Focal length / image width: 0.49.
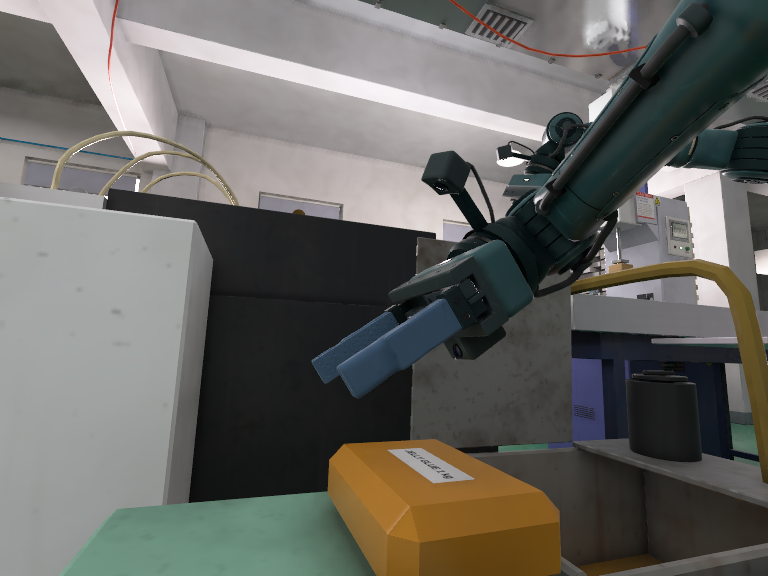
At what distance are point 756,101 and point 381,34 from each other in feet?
10.87

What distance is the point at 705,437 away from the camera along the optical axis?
225.8cm

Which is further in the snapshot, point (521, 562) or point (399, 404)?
point (399, 404)

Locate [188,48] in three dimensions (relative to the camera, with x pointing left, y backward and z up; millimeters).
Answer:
(1784, -3573, 2185)

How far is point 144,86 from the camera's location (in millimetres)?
4129

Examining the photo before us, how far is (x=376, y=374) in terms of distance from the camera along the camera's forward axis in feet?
0.70

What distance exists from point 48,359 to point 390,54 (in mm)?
4436

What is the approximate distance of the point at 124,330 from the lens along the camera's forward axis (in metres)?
0.45

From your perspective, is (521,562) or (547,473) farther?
(547,473)

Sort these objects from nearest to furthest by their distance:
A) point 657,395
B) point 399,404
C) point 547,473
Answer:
point 657,395 < point 547,473 < point 399,404

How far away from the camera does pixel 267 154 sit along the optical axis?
20.699ft

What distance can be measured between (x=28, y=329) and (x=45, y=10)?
12.778ft

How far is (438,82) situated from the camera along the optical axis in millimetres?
4208

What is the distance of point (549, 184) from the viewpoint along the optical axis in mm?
264

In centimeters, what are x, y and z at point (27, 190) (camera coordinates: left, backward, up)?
(57.4, -63.1, 15.7)

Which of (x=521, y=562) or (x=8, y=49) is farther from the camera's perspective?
(x=8, y=49)

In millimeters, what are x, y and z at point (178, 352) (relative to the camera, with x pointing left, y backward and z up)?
(241, -460, -76)

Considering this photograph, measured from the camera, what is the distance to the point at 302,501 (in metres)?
0.33

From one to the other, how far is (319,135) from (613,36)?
4562mm

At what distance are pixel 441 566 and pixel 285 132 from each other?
669.9 centimetres

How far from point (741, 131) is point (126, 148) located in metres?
6.84

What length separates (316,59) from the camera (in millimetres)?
3783

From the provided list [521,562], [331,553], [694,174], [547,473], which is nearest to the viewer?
[521,562]
